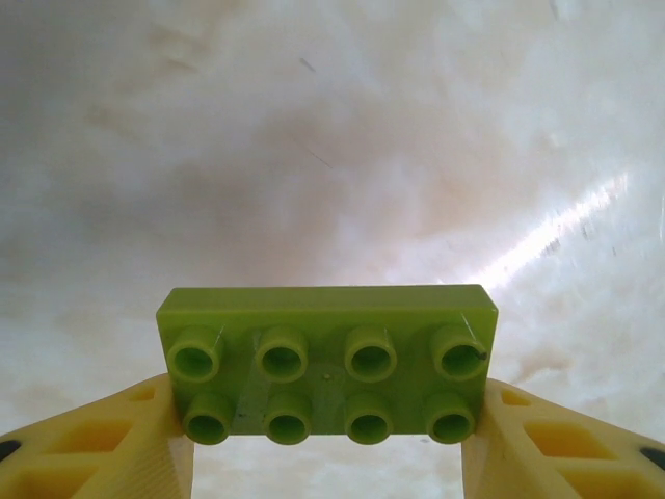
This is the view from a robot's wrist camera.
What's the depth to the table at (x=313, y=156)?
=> 15 centimetres
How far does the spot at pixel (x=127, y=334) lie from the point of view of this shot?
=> 17 centimetres
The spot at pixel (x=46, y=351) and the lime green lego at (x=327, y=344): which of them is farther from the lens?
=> the spot at pixel (x=46, y=351)
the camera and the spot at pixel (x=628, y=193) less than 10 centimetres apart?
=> no
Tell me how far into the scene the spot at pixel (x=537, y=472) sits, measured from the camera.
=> 6 centimetres
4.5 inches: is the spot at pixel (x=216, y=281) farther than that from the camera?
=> yes
